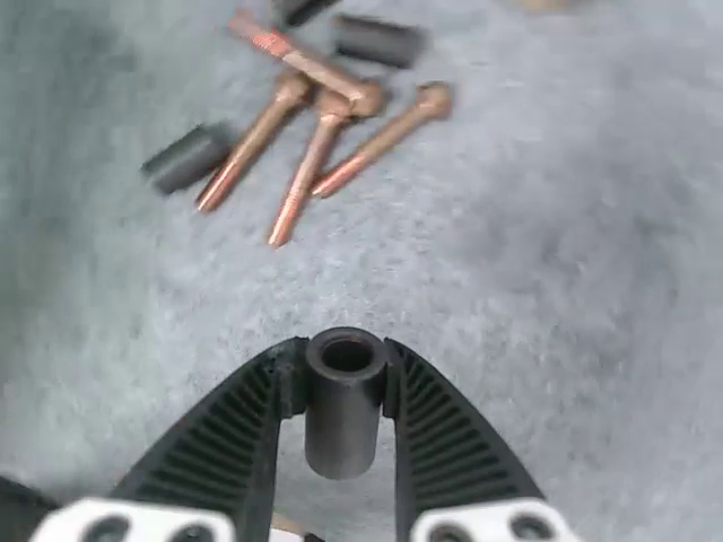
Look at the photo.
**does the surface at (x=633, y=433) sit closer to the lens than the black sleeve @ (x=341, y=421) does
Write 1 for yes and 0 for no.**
0

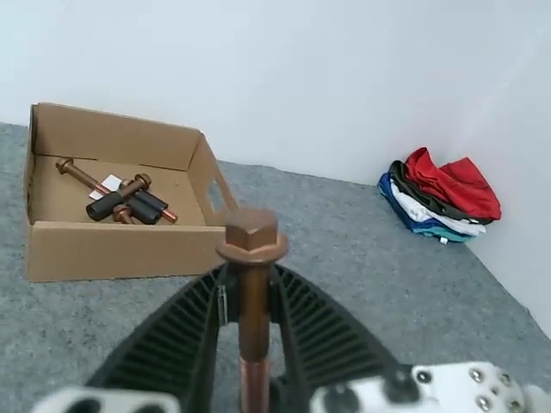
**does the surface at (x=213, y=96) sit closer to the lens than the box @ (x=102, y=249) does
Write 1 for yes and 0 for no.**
0

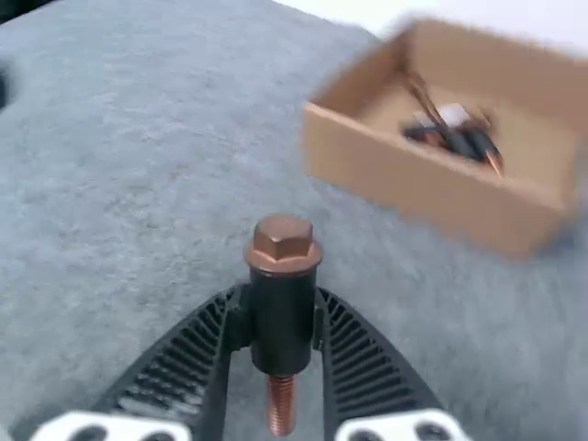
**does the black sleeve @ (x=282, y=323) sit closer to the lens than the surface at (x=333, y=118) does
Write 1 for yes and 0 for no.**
1

